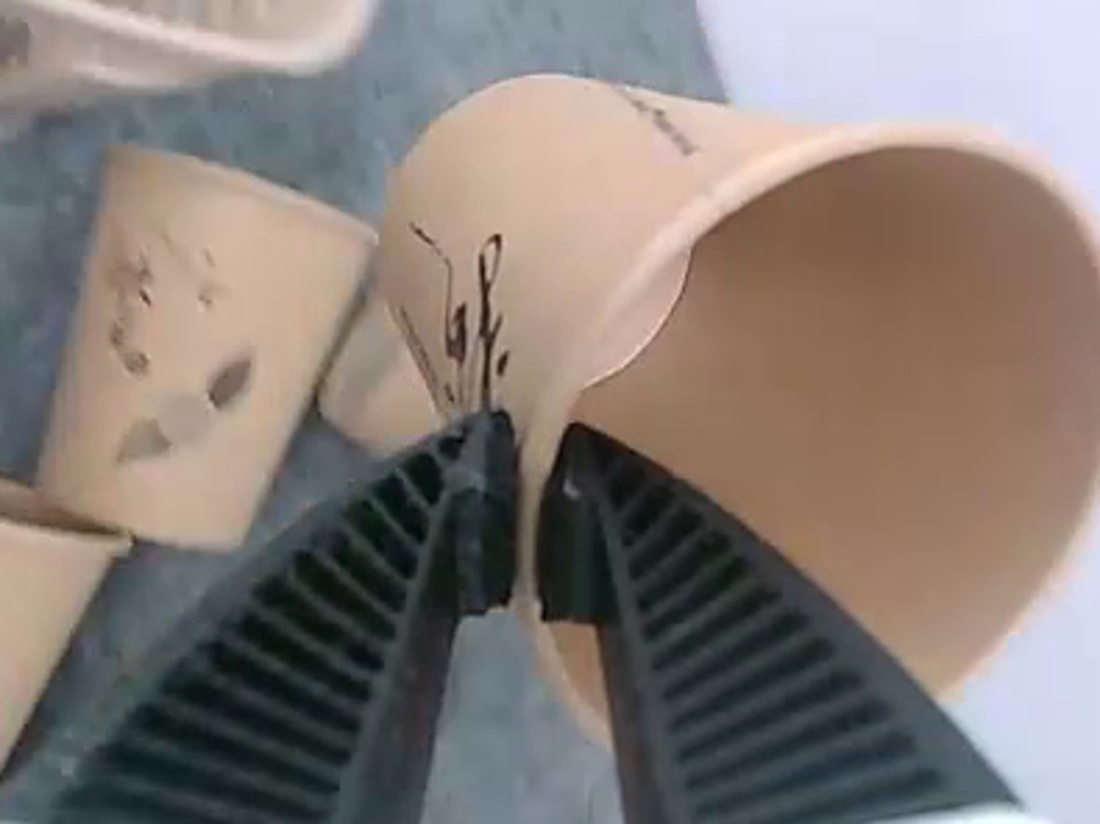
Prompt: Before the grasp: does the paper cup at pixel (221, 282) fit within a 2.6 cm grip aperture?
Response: No

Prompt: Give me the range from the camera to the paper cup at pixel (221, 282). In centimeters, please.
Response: 29.8

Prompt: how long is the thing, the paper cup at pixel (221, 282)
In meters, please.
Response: 0.087

